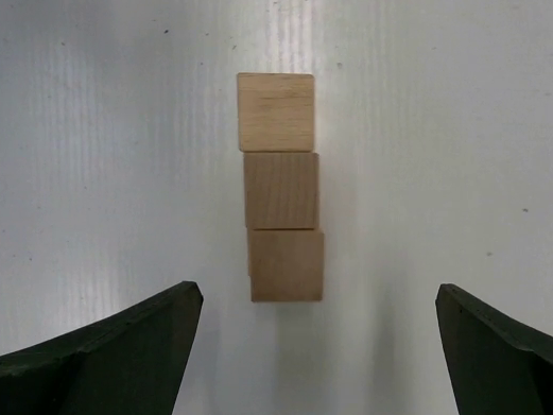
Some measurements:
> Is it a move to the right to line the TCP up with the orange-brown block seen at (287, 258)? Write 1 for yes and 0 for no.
0
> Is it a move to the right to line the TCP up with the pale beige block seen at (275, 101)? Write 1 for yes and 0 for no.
0
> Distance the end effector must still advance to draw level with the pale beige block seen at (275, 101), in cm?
approximately 6.2 centimetres
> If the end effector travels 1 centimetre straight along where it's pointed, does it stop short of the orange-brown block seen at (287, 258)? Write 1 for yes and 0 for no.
1
